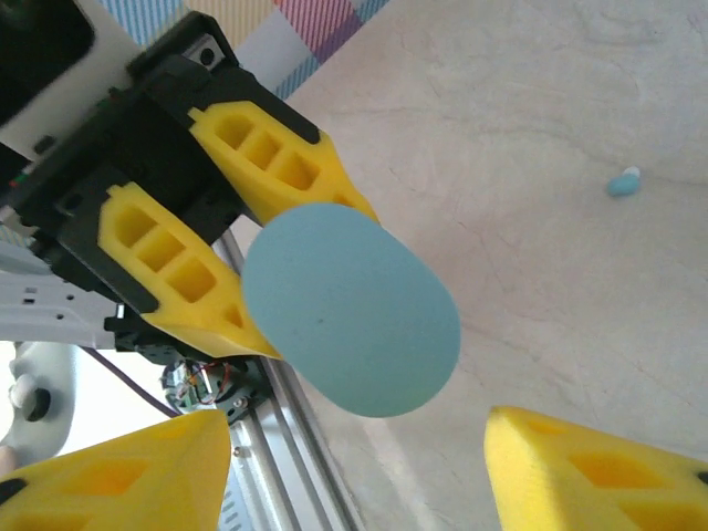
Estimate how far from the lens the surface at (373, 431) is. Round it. 39 cm
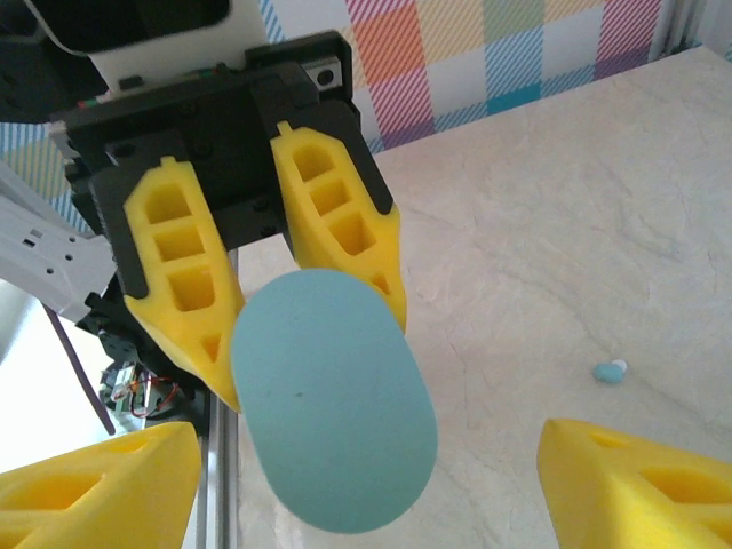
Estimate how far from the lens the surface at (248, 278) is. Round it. 58 cm
